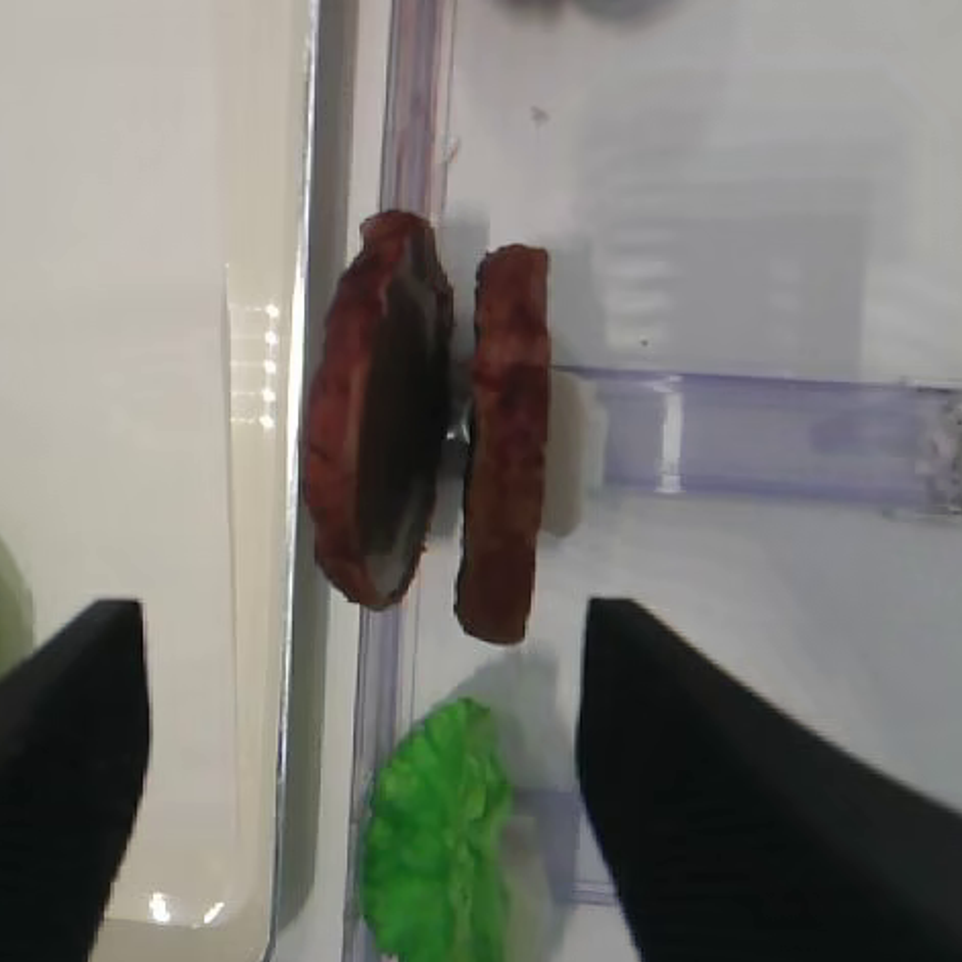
In the wrist camera view, aligning the jaws with the tray at <756, 184> takes a move of 10.7 cm to the right and 3.7 cm up.
The fingertips would come level with the tray at <756, 184> after a forward move of 17.3 cm.
